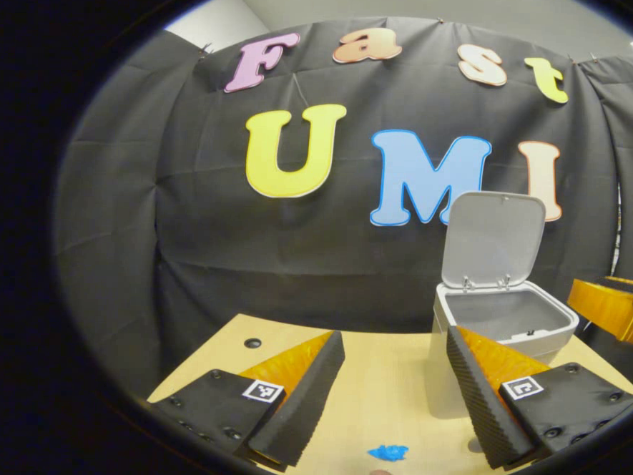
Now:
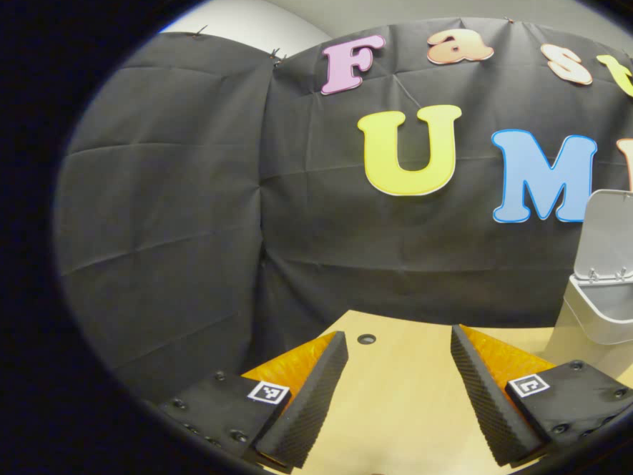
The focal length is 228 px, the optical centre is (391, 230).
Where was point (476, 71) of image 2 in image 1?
[375, 70]
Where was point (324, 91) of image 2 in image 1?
[226, 89]
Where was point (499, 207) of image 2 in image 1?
[376, 209]
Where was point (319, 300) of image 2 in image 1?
[210, 303]
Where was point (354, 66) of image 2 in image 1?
[261, 64]
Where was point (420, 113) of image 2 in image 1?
[305, 112]
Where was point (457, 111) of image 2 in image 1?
[342, 111]
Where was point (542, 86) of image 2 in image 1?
[443, 86]
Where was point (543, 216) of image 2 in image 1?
[425, 219]
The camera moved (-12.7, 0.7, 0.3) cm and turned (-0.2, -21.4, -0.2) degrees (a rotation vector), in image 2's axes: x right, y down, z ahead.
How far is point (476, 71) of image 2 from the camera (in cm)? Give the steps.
Same point in image 1: (375, 70)
Lens distortion: too large to triangulate
Depth by eye ≈ 58.9 cm
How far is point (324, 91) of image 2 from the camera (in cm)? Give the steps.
Same point in image 1: (226, 89)
Lens distortion: too large to triangulate
Depth by eye ≈ 79.4 cm
